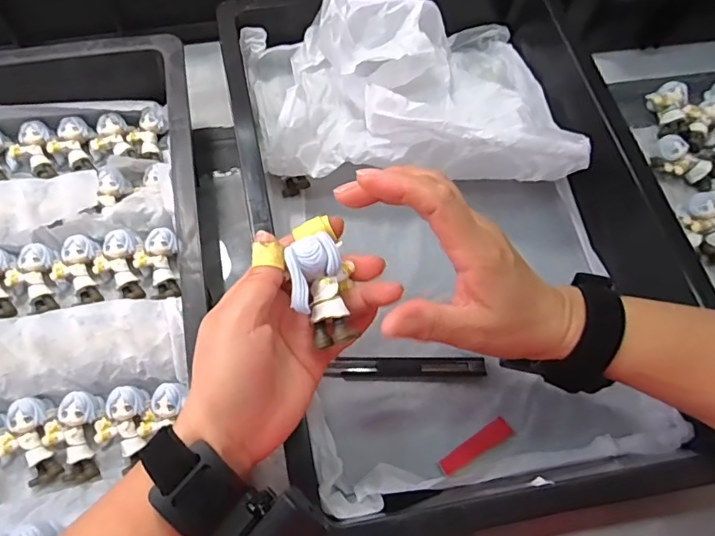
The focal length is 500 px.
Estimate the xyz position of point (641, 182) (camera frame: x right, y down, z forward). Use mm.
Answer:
(209, -64, 409)

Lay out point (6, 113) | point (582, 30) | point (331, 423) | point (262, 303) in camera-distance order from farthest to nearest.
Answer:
point (582, 30) > point (6, 113) > point (331, 423) > point (262, 303)

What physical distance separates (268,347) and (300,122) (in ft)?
0.753

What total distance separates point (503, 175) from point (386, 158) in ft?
0.355

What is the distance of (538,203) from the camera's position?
482 millimetres

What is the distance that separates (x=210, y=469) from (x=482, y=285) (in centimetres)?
16.3

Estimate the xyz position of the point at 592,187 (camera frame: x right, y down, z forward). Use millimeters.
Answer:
(194, -68, 455)

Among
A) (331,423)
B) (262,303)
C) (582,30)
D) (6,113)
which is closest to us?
(262,303)

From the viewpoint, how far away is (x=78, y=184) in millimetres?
411

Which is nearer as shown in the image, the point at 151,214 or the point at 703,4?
the point at 151,214

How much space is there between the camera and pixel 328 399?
39.2 centimetres

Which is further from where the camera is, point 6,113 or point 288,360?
point 6,113

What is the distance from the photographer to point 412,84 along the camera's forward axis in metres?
0.479

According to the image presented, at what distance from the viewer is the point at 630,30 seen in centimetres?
56.4

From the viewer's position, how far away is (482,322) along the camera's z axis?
0.271 meters

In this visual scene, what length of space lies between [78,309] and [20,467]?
0.126 m

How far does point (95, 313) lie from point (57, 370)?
0.050 m

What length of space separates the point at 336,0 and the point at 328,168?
0.147 m

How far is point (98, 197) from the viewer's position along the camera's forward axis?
41.2 centimetres

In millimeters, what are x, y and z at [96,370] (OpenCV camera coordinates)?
(-199, 78, 357)

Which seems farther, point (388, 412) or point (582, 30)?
point (582, 30)

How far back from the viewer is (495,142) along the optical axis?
404mm

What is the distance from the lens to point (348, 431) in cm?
38.1
